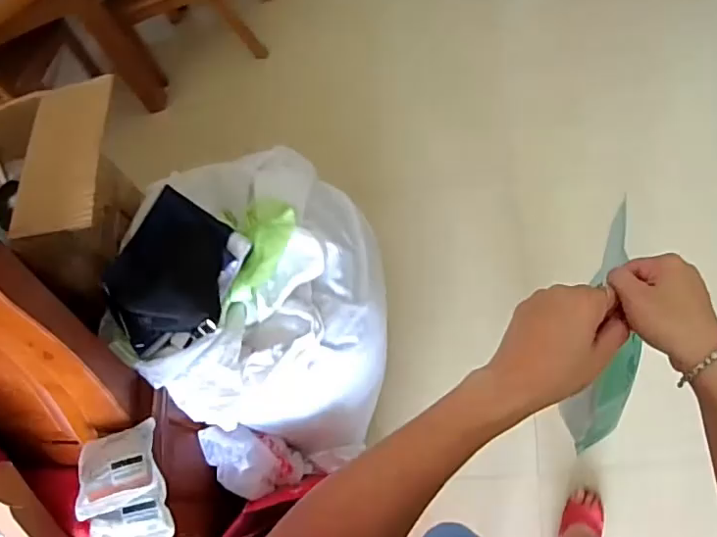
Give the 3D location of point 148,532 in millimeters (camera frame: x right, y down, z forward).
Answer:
(-339, 401, 833)

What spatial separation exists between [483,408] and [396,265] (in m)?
1.542

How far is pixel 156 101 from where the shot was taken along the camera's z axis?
204.1cm

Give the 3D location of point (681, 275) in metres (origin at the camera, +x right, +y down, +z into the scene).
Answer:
(0.236, 0.002, 0.397)

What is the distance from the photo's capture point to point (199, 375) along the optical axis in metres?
0.966

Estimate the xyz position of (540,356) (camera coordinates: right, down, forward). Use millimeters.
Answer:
(123, 59, 392)

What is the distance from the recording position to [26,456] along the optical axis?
1.038 meters

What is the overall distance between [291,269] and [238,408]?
254mm

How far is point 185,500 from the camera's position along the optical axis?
1.072 meters

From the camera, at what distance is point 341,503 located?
391mm

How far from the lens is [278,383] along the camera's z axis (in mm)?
997

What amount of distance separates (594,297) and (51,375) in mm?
795

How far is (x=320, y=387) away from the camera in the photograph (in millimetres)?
1055

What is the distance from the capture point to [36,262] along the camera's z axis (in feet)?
2.746

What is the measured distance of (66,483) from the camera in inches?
41.39
